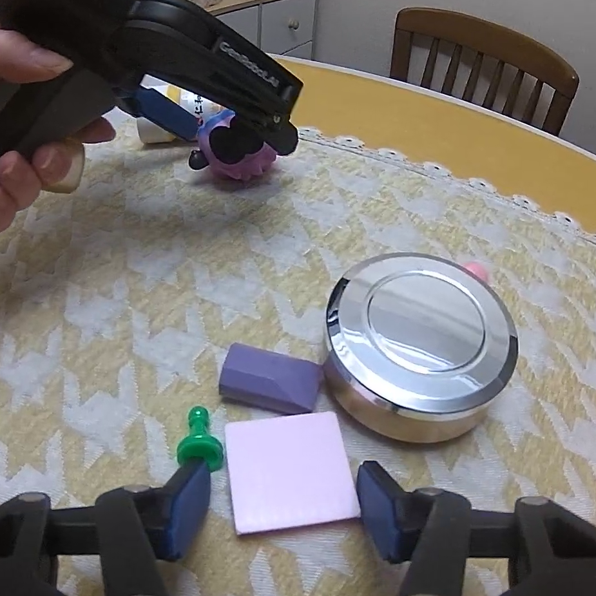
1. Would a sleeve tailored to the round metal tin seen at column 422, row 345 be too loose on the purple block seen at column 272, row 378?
yes
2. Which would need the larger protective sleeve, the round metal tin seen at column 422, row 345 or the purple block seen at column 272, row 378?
the round metal tin
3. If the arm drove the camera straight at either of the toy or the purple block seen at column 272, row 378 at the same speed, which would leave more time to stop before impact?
the toy
